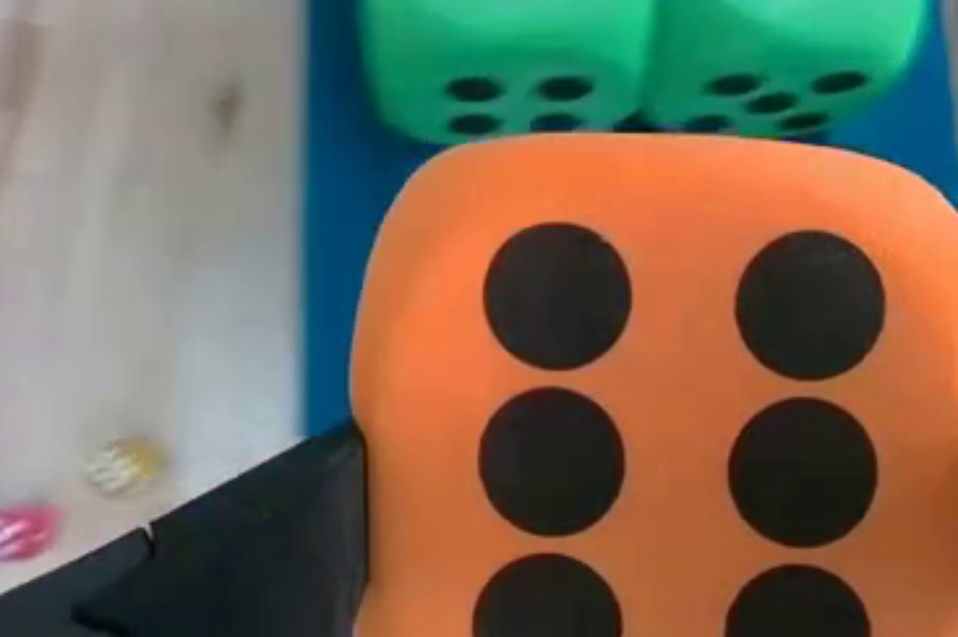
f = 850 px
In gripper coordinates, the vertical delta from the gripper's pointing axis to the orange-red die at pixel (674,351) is 1.7 centimeters up.
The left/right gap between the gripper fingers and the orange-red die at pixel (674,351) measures 0.3 centimeters to the left.
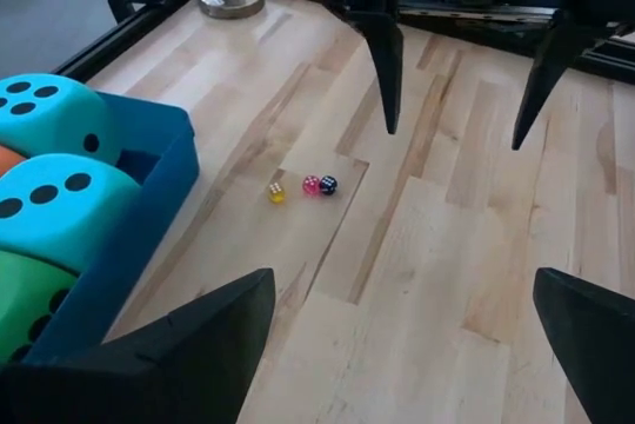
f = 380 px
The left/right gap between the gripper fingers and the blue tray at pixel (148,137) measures 23.3 centimeters to the left.
